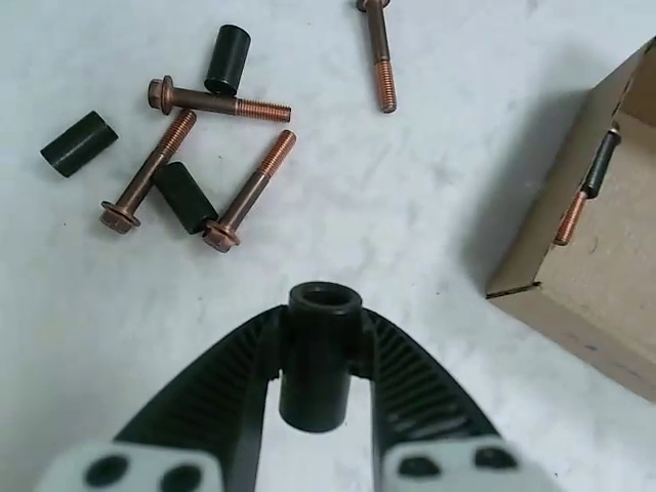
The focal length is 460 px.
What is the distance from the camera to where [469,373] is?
0.236 metres

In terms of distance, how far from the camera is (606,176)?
0.848 feet

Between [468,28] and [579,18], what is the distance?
0.070 m

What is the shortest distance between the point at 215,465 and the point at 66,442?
7.32 inches

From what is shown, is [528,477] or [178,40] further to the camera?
[178,40]

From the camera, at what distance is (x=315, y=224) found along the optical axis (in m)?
0.245

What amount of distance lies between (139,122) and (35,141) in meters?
0.054

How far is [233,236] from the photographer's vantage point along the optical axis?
0.227 meters

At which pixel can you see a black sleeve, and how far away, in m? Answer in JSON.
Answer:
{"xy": [319, 354], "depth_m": 0.118}

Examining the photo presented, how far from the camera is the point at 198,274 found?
0.236 meters

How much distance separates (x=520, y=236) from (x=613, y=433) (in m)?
0.110

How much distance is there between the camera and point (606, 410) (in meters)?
0.237

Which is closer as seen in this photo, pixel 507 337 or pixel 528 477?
pixel 528 477

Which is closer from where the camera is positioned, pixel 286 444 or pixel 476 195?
pixel 286 444

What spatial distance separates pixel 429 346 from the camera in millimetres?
237

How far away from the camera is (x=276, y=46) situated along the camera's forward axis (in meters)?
0.264

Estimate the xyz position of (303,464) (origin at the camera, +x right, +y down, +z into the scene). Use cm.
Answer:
(-1.6, 10.4, 22.1)

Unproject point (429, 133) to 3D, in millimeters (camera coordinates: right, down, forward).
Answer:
(52, -63, 260)

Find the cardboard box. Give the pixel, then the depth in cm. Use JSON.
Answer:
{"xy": [599, 267], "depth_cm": 24.9}
